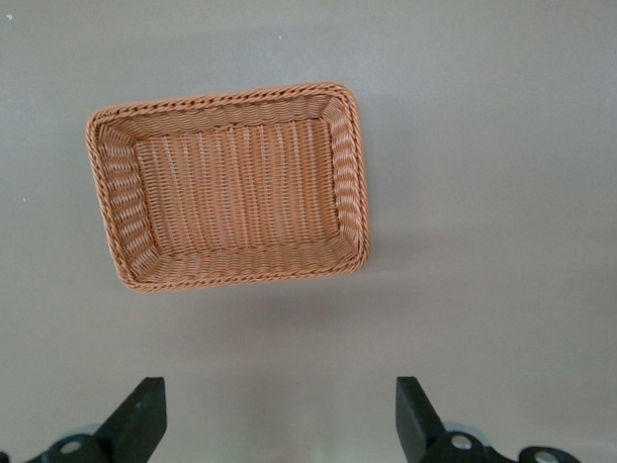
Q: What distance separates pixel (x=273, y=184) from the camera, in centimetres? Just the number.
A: 55.5
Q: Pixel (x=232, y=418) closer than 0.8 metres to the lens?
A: yes
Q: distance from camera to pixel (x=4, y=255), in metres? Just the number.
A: 0.585
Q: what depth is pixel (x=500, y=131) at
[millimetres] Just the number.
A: 543
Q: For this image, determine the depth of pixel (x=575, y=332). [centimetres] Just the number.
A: 60.2
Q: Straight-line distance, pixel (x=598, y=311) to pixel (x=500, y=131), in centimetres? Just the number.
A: 32.0
